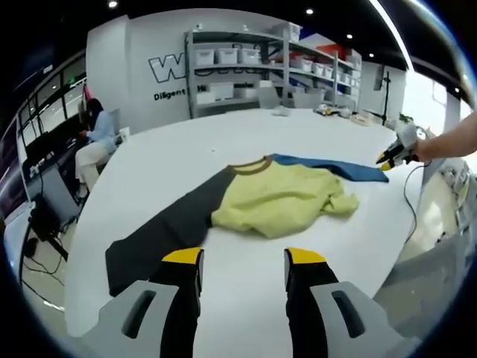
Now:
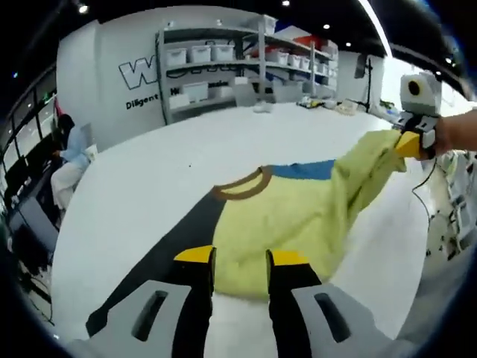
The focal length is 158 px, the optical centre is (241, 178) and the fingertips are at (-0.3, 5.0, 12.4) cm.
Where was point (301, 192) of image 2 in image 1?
[293, 174]
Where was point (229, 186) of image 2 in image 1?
[240, 166]
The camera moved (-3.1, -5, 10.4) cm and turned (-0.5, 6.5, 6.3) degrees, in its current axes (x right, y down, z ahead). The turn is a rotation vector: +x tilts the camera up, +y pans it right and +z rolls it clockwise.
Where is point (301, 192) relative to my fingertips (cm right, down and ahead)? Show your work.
Same point in image 1: (293, 174)
Lens distortion: small
With the camera's turn undone = (293, 174) rotated by (0.5, -6.5, -6.3) degrees = (273, 168)
Parallax in x = 273 - 301 = -28 px
Pixels from centre = 273 - 241 = 32 px
Depth = (focal length · move right - pixels from centre · move ahead) / parallax = (158 · (-3.1) - 32 · 10.4) / (-28) = (-489.8 - 332.8) / (-28) = -822.6 / (-28) = 29.4 cm
Right of the camera ≈ 11.7 cm
Down from the camera ≈ 2.6 cm
From the fingertips = (right, down, depth) - fingertips = (11.7, 2.6, 29.4) - (-0.3, 5.0, 12.4) = (12.0, -2.4, 17.0) cm
Would the fingertips close on that exact spot? no
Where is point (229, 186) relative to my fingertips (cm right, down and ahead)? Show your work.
Same point in image 1: (240, 166)
Lens distortion: small
With the camera's turn undone = (240, 166) rotated by (0.5, -6.5, -6.3) degrees = (221, 166)
Parallax in y = 166 - 186 = -20 px
Pixels from centre = 166 - 178 = -12 px
Depth = (focal length · move down - pixels from centre · move ahead) / parallax = (158 · (-5) - (-12) · 10.4) / (-20) = (-790 - (-124.8)) / (-20) = -665.2 / (-20) = 33.3 cm
Right of the camera = (x - centre x) · depth / focal length = (229 - 241) · 33.3 / 158 = -2.5 cm
Down from the camera = (y - centre y) · depth / focal length = (186 - 178) · 33.3 / 158 = 1.7 cm
From the fingertips = (right, down, depth) - fingertips = (-2.5, 1.7, 33.3) - (-0.3, 5.0, 12.4) = (-2.2, -3.3, 20.9) cm
Would the fingertips close on that exact spot? no
